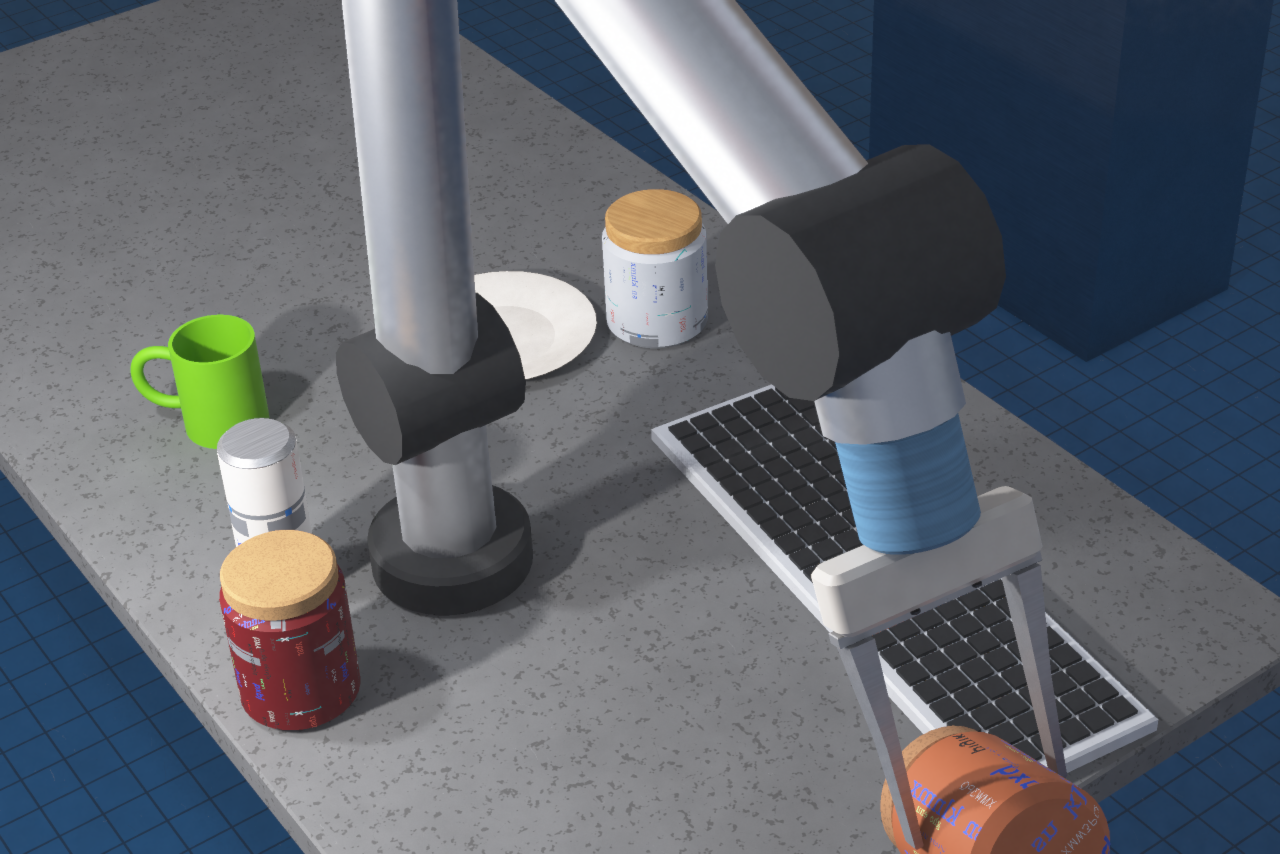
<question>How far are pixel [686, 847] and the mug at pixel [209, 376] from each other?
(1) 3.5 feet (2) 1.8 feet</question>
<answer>2</answer>
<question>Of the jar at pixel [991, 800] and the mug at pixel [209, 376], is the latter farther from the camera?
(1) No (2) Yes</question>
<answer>2</answer>
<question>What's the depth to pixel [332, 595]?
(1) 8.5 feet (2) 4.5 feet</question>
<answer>2</answer>
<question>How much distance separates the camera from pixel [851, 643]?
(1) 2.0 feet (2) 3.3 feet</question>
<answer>2</answer>
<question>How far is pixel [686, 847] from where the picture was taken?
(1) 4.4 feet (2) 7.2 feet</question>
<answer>1</answer>
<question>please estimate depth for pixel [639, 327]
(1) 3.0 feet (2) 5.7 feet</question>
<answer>2</answer>
